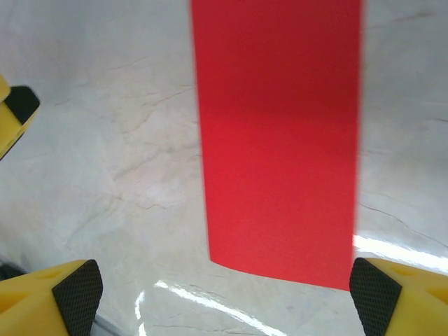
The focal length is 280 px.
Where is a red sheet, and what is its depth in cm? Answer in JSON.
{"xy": [277, 62], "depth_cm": 15.3}
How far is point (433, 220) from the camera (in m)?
0.13
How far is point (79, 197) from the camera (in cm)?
27.7
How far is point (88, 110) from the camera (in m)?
0.24
